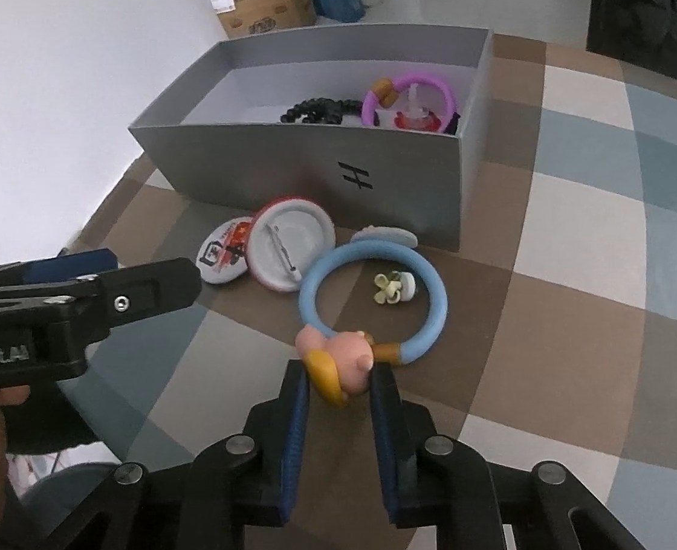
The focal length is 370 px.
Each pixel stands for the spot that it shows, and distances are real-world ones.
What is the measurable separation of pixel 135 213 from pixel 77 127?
84.7cm

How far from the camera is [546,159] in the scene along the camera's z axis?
17.0 centimetres

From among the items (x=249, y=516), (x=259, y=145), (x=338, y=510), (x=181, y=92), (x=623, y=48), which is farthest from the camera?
(x=623, y=48)

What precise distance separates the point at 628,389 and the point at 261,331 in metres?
0.157

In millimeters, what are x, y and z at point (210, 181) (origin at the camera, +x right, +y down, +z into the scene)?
(-71, -51, 193)

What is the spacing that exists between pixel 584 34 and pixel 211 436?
150.3 cm

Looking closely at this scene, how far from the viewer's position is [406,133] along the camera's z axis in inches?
4.45

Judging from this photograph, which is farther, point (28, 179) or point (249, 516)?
point (28, 179)

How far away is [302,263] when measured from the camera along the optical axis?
0.159m

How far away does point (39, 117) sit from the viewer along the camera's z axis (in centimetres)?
65.9

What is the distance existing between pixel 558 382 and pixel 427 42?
17.3 cm

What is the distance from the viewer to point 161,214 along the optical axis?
0.740 feet

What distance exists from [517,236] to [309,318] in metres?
0.098

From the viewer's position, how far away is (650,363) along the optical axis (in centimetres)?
10.7

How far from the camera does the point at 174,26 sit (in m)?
0.873

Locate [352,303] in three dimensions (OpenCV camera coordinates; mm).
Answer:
(6, 12, 158)

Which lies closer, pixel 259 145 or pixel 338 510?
pixel 338 510

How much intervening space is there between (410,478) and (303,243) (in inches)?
4.25

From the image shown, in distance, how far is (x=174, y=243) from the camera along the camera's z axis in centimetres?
20.7

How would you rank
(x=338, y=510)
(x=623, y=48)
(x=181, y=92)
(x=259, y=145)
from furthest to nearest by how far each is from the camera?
1. (x=623, y=48)
2. (x=181, y=92)
3. (x=259, y=145)
4. (x=338, y=510)

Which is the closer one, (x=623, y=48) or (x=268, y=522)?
(x=268, y=522)

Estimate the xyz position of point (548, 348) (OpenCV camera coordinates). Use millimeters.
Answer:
(80, 28, 125)

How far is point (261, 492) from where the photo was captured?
0.067 metres
